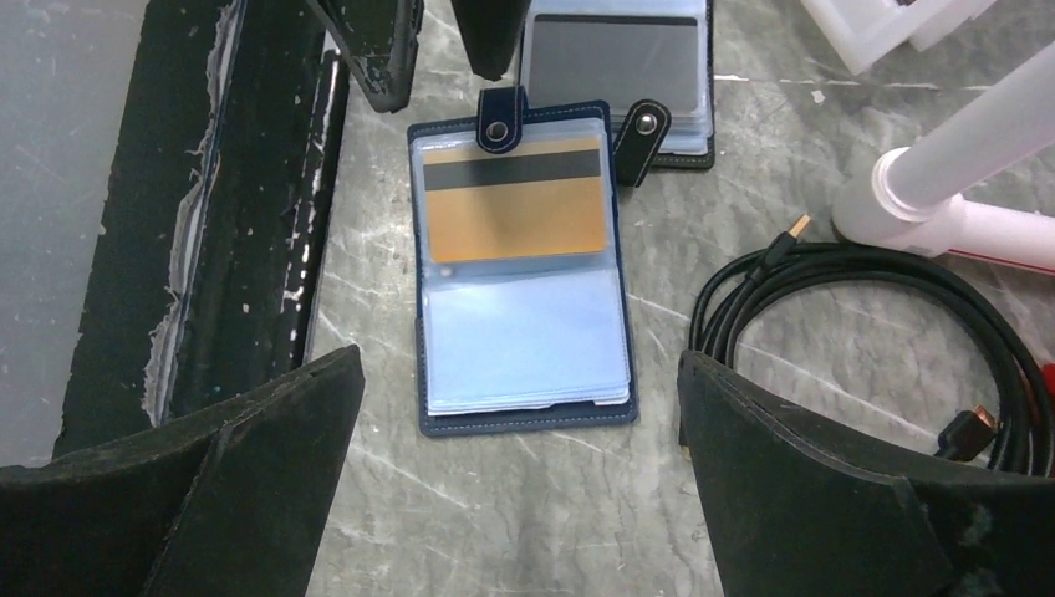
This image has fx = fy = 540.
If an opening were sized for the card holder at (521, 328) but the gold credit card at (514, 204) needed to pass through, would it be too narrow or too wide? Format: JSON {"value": "too wide"}
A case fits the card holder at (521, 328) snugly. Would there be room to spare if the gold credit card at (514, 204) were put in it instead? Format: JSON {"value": "yes"}
